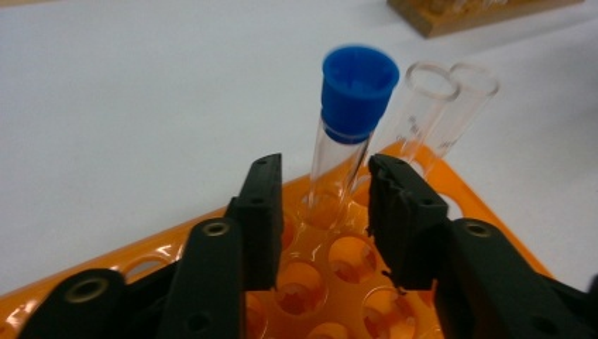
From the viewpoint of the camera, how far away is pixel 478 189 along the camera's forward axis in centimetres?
19.3

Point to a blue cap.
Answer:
(357, 91)

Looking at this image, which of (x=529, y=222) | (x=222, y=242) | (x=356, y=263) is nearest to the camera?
(x=222, y=242)

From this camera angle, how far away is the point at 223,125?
0.207 metres

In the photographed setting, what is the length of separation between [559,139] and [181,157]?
0.268 metres

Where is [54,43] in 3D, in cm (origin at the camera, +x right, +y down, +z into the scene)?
(-19.4, -10.1, 24.1)

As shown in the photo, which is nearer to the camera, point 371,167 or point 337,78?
point 337,78

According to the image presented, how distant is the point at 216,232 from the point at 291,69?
0.197m

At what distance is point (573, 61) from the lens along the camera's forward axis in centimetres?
28.2

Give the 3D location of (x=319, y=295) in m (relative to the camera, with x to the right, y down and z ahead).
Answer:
(0.007, 0.043, 0.105)

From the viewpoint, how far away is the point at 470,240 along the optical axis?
0.064m

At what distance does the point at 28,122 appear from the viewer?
19.6cm

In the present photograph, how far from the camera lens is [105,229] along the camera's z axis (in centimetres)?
16.0

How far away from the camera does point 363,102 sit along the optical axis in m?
0.063

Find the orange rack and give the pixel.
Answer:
[452, 205]

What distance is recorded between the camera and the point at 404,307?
0.342ft

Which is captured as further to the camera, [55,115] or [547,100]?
[547,100]

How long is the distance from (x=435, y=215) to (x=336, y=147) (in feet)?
0.093

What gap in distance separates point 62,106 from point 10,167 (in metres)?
0.051
